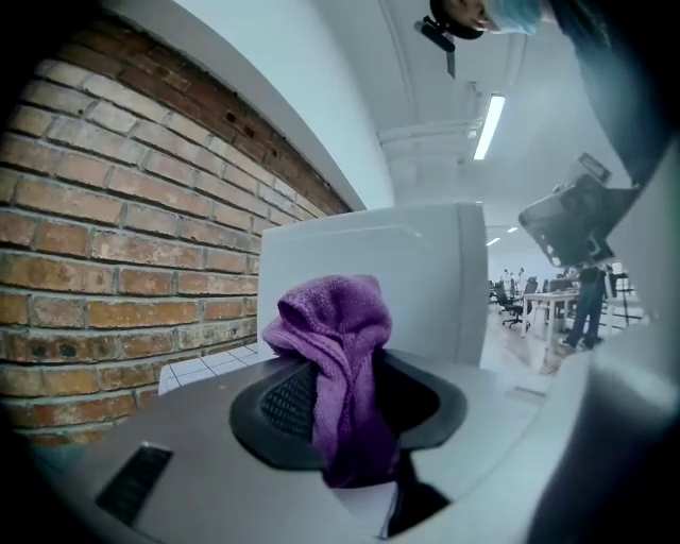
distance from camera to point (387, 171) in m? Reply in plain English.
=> By my estimate, point (387, 171) is 2.284 m from the camera.
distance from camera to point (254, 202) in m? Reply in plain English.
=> By my estimate, point (254, 202) is 0.424 m from the camera.
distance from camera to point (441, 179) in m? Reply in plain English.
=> By my estimate, point (441, 179) is 2.655 m from the camera.
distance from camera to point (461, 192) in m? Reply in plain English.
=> By my estimate, point (461, 192) is 2.671 m from the camera.
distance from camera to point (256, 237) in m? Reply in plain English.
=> By my estimate, point (256, 237) is 0.438 m from the camera.
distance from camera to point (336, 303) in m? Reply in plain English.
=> By my estimate, point (336, 303) is 0.100 m from the camera.
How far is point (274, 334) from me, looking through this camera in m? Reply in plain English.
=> The image puts point (274, 334) at a depth of 0.091 m.
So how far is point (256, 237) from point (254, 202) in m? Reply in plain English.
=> The distance from point (256, 237) to point (254, 202) is 0.107 m.
